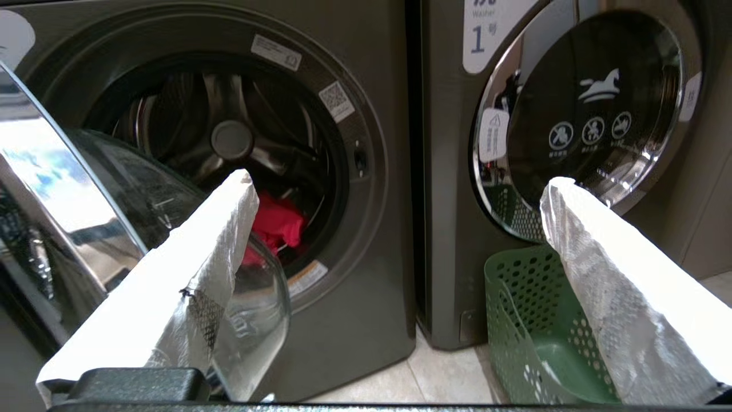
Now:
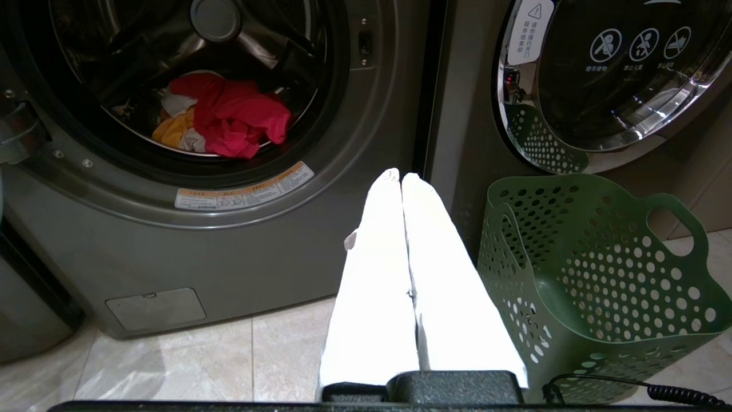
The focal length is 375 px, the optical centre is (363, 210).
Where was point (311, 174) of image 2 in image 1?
[325, 270]
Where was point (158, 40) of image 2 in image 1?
[185, 164]
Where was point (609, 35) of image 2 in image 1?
[562, 127]
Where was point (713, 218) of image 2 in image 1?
[709, 263]
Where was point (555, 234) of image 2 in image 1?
[557, 297]
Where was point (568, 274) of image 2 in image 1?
[578, 335]
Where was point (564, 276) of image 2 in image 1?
[574, 337]
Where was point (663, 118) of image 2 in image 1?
[626, 187]
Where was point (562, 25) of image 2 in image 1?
[520, 126]
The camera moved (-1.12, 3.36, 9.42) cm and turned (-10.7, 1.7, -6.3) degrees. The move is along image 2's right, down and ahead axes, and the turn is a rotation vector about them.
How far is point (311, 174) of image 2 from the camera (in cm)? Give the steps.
Match in image 1: (325, 270)
Lens distortion: small
With the camera's turn undone = (325, 270) rotated by (10.7, -1.7, 6.3) degrees = (312, 195)
Disparity in y = 195 - 174 = 21 px
Pixels from centre = 195 - 210 = -15 px
Depth = (focal length * move down - pixels from centre * move ahead) / disparity = (375 * 3.36 - (-15) * 9.42) / 21 = (1260 - (-141.3)) / 21 = 1401.3 / 21 = 66.7 cm
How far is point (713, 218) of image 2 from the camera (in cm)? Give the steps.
Match in image 1: (709, 263)
Lens distortion: small
With the camera's turn undone = (709, 263) rotated by (10.7, -1.7, 6.3) degrees = (679, 228)
Disparity in x = 679 - 713 = -34 px
Pixels from centre = 679 - 363 = 316 px
Depth = (focal length * move right - pixels from centre * move ahead) / disparity = (375 * (-1.12) - 316 * 9.42) / (-34) = (-420 - 2976.72) / (-34) = -3396.72 / (-34) = 99.9 cm
